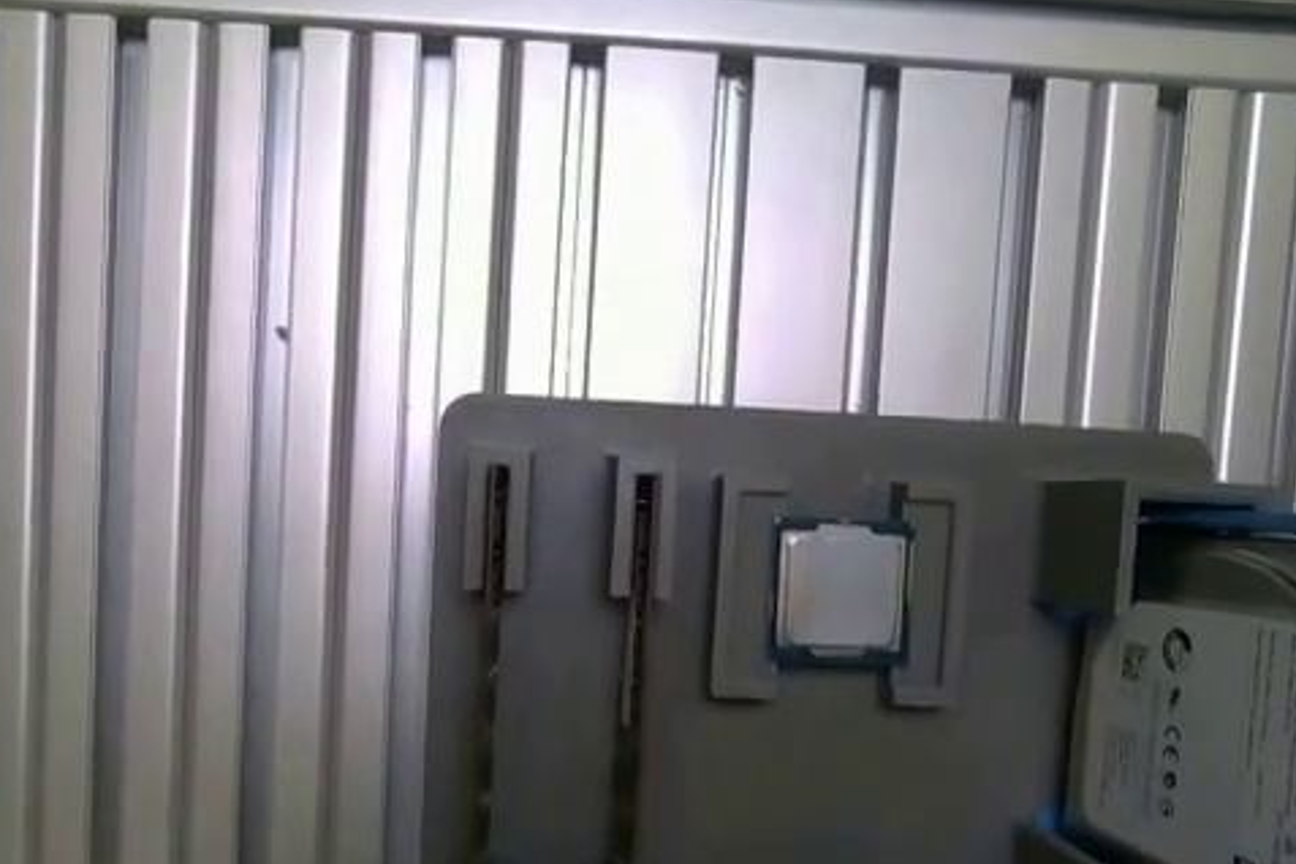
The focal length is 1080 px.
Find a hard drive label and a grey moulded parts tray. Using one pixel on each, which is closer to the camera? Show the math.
Hard drive label: pixel (1234, 751), depth ≈ 22.0 cm
Grey moulded parts tray: pixel (601, 528), depth ≈ 27.7 cm
Depths: 22.0 < 27.7
Closer: hard drive label
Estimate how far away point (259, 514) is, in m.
0.29
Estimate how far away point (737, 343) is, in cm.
28.5
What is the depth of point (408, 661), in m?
0.29
